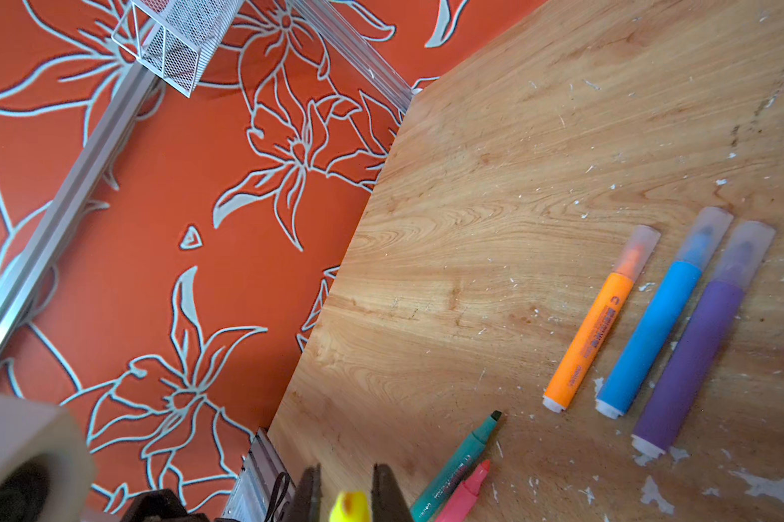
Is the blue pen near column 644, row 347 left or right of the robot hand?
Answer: right
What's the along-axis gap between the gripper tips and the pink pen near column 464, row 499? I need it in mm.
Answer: 98
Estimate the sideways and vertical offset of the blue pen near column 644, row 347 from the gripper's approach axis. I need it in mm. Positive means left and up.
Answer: [-181, -32]
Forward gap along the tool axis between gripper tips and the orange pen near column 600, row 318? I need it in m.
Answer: 0.132
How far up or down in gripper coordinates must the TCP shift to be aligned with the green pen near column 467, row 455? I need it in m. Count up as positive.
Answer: -0.142
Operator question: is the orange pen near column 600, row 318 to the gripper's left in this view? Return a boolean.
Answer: False
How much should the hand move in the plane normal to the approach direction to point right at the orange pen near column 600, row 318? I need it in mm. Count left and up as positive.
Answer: [-174, -30]
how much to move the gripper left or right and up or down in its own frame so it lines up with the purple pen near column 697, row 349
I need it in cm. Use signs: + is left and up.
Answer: [-19.3, -2.1]
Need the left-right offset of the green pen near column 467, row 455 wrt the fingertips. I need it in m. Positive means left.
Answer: -0.097
